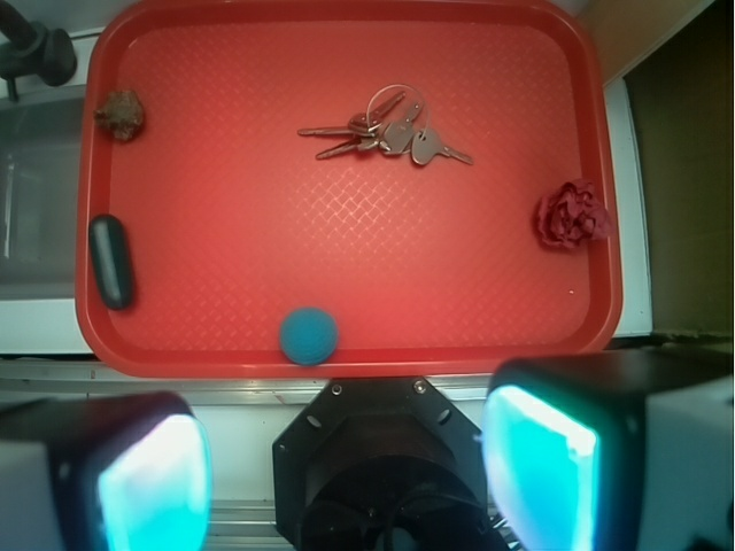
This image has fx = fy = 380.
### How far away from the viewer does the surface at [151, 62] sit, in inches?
11.8 inches

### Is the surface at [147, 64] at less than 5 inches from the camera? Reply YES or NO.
NO

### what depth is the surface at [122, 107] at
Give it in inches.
11.0 inches

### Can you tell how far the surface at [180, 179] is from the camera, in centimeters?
29.1 centimeters

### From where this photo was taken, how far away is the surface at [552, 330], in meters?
0.286 meters

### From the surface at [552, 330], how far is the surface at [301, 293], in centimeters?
19.5 centimeters

